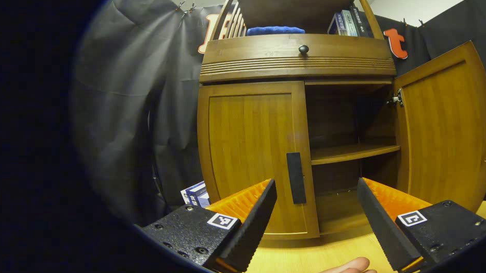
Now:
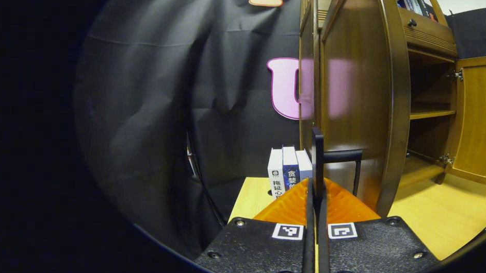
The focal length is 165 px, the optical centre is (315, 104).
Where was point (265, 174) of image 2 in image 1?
hidden
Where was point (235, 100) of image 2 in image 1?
[188, 140]
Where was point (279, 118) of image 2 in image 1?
hidden
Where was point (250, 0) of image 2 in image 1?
[199, 49]
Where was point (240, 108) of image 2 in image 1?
[193, 147]
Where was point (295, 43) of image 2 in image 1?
hidden
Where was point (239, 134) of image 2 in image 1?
[194, 169]
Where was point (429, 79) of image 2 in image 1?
[373, 108]
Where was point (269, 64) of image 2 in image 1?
hidden
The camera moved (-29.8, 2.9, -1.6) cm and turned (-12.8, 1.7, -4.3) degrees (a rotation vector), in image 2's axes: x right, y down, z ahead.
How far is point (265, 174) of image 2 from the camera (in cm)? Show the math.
Same point in image 1: hidden, so can't triangulate
Depth ≈ 68.0 cm
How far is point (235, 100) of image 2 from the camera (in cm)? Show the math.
Same point in image 1: (188, 140)
Lens distortion: too large to triangulate
Depth ≈ 59.9 cm
